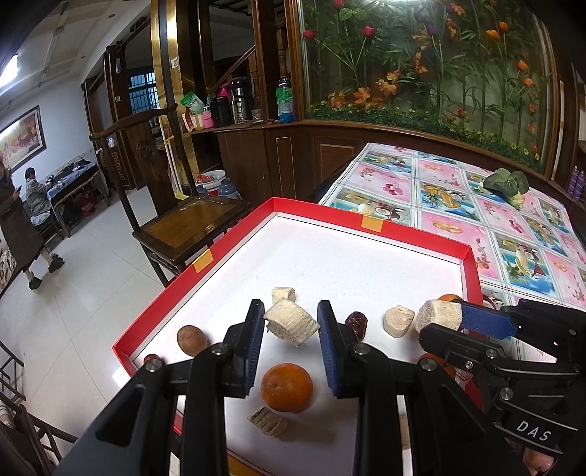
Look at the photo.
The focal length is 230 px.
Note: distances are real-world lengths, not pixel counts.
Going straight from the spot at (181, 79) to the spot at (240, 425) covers 216.0 centimetres.
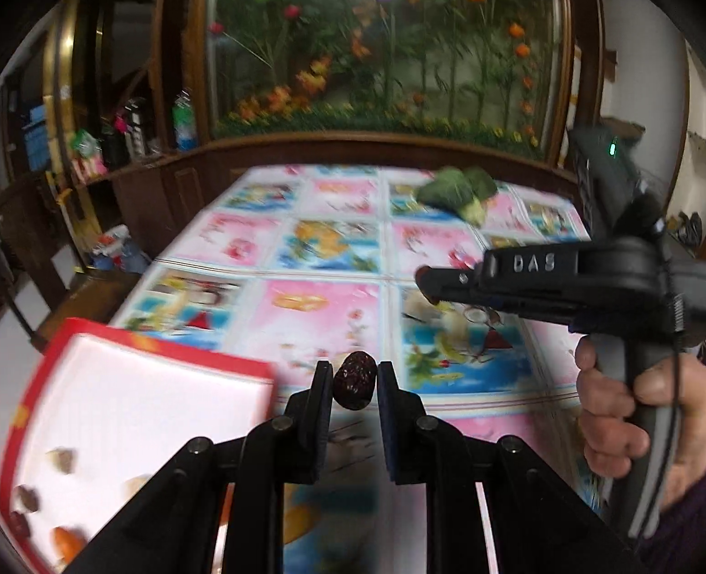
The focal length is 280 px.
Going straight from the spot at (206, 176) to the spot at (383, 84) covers 98.2 centimetres.
